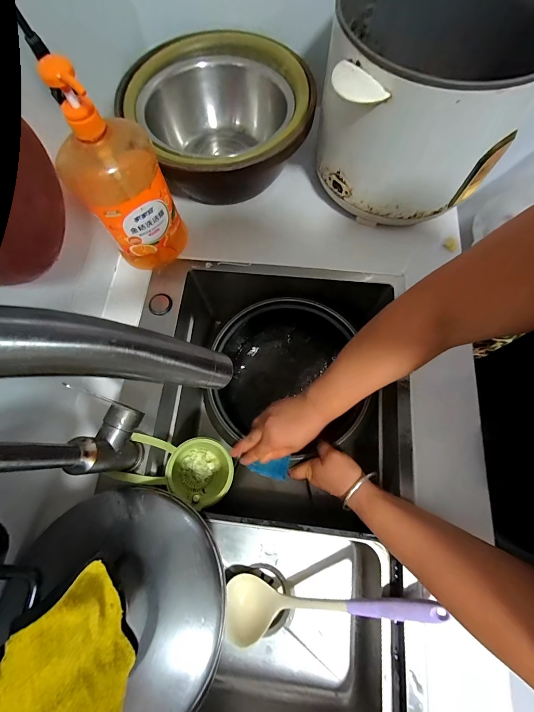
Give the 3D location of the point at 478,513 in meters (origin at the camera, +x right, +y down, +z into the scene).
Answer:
(0.267, 0.200, 0.371)

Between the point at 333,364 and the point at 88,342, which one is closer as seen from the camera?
the point at 88,342

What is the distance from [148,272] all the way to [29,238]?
0.254m

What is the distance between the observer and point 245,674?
421mm

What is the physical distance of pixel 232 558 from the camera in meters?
0.460

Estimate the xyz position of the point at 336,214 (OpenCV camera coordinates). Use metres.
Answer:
(0.130, -0.264, 0.546)

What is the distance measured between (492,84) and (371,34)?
10.68 inches

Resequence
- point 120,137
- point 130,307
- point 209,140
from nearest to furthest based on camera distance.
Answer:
1. point 120,137
2. point 130,307
3. point 209,140

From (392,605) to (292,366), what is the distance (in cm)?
41.1

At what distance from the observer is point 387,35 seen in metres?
0.451

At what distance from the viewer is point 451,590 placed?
302 mm

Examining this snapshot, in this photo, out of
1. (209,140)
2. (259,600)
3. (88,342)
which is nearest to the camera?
(88,342)

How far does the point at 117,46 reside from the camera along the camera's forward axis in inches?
23.19

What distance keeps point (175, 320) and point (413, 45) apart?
56.8 cm

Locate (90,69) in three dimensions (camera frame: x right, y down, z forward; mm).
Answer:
(-372, -602, 616)

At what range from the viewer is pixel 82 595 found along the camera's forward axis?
21.6 centimetres

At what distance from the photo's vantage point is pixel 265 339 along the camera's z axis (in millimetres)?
626

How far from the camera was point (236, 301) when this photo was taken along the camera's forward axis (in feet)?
1.959

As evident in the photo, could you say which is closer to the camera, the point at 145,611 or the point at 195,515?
the point at 145,611

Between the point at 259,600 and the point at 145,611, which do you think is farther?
the point at 259,600

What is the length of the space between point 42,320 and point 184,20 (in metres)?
0.793

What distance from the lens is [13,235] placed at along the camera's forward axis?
25.3 cm

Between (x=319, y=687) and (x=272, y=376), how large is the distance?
483 mm
